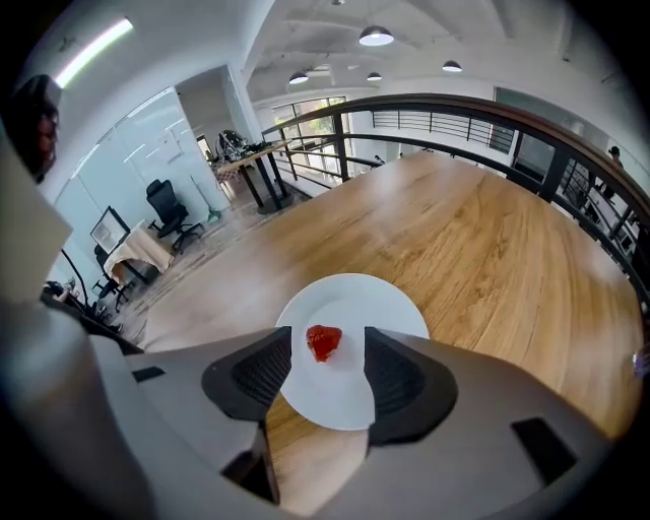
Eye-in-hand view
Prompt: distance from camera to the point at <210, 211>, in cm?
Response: It's roughly 211.9 centimetres from the lens.

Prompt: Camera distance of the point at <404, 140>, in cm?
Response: Estimated at 71.1 centimetres.

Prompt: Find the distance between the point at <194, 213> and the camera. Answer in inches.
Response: It's 77.8 inches away.

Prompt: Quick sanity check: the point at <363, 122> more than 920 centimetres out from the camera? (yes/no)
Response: No

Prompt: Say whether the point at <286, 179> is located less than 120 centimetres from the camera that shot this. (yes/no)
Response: No

